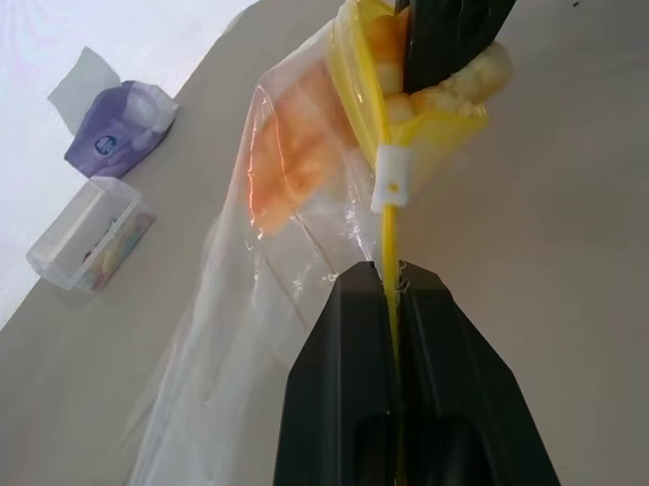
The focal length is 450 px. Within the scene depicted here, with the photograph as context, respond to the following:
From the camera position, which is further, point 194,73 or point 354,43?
point 194,73

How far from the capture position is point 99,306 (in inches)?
14.88

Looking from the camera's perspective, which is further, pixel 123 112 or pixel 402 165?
pixel 123 112

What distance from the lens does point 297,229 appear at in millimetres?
149

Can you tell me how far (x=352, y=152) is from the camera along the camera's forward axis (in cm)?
12.1

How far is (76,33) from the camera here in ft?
2.485

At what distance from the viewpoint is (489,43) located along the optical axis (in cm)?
11.1

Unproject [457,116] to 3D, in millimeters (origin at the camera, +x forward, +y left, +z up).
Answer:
(111, -34, 32)

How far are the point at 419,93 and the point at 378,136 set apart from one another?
0.71 inches

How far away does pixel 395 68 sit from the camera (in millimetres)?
112

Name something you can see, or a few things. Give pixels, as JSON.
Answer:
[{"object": "crinkly clear plastic zip bag", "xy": [249, 305]}]

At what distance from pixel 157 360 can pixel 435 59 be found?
222mm

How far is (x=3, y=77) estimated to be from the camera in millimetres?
693

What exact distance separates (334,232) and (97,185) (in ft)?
1.366

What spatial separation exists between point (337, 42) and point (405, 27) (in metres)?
0.018

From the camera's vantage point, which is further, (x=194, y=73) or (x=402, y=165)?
(x=194, y=73)

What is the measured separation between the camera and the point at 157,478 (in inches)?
7.67

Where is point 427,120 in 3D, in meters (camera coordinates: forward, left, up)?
(0.107, -0.025, 0.030)
